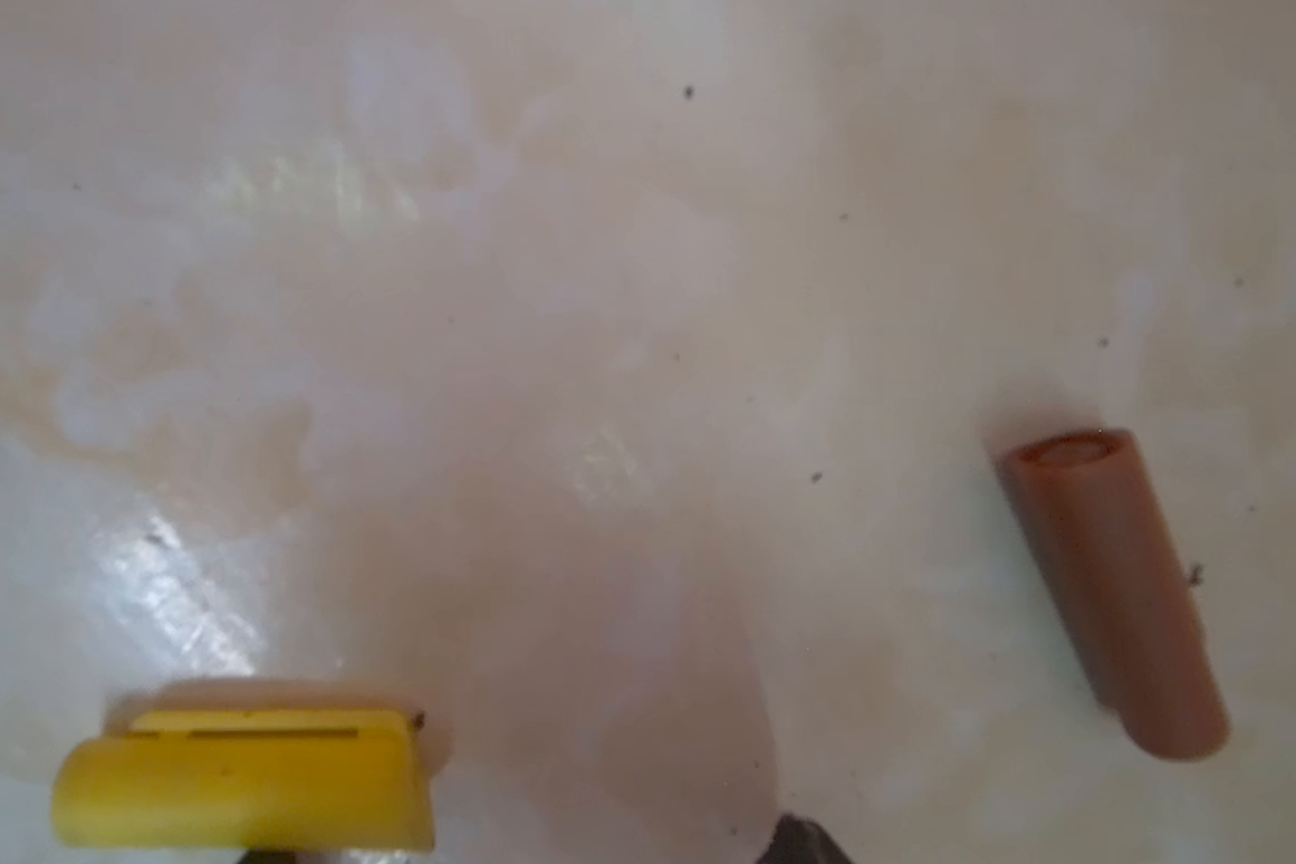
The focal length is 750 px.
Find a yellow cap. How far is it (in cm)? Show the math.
Position in the image: (243, 785)
Edges: (57, 777), (427, 780)
Size in the image = sqrt((427 - 57)**2 + (780 - 777)**2) = 370 px
Real size ~ 4.4 cm
Depth = focal length * real size / size in the image = 750 * 4.4 / 370 = 8.9 cm
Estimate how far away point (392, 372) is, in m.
0.086
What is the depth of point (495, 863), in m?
0.100
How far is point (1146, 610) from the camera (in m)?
0.089
